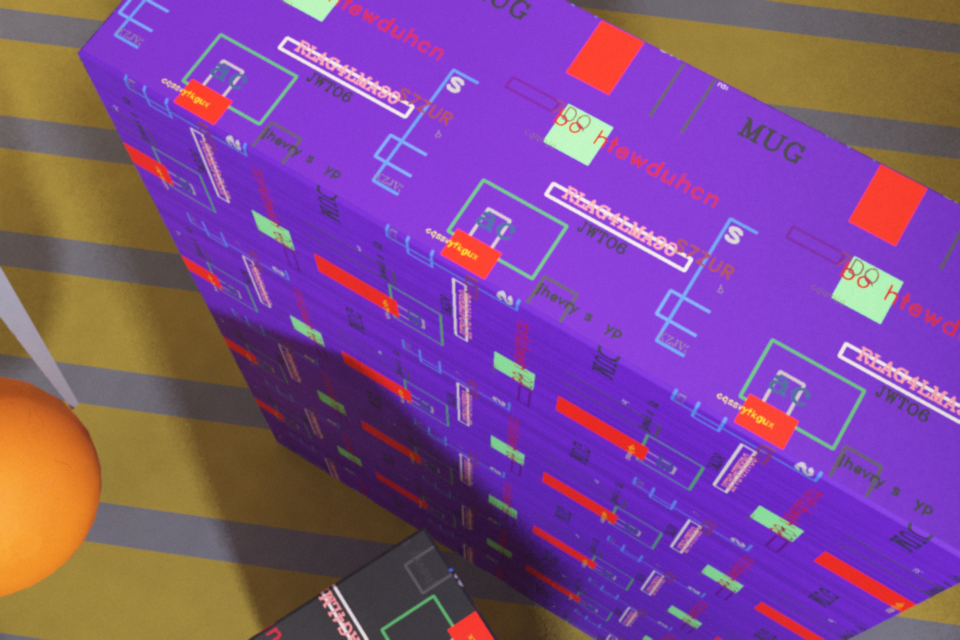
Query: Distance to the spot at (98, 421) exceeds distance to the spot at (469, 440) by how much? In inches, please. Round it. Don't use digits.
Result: Seven inches.
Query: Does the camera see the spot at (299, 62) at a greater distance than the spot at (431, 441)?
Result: No.
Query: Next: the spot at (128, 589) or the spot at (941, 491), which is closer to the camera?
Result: The spot at (941, 491).
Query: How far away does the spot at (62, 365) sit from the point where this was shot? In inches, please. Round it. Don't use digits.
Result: Twenty-one inches.
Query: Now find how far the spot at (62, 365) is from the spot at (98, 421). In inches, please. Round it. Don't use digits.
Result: One inch.
